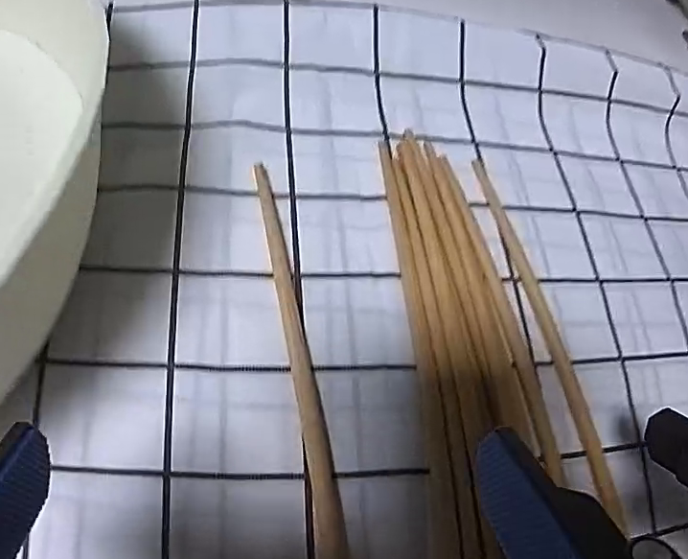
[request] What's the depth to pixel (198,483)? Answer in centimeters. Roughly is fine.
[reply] Approx. 18 centimeters
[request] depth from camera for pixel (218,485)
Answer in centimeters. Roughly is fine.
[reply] Approx. 18 centimeters
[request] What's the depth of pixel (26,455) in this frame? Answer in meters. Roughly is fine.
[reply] Approx. 0.09 meters
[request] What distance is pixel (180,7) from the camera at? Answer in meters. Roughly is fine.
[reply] Approx. 0.27 meters
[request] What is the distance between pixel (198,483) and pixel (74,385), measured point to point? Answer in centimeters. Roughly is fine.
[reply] Approx. 6 centimeters
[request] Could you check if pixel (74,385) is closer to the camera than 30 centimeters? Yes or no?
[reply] Yes
